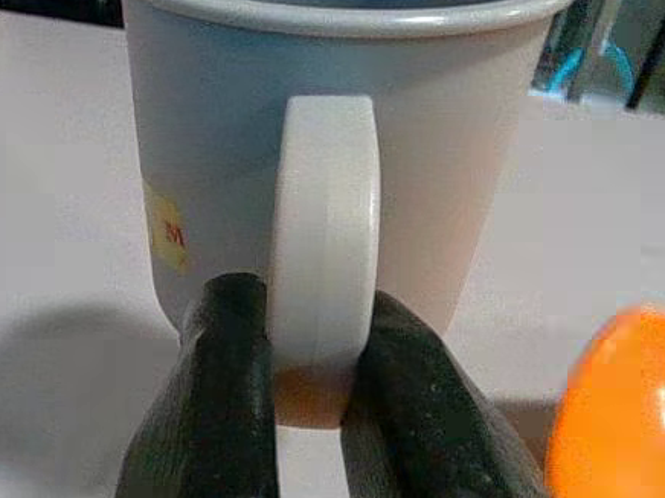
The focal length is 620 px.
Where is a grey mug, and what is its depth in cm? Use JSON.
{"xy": [340, 101], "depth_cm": 9.4}
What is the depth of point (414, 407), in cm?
6.4
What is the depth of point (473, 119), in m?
0.11
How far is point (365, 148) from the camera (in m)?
0.08
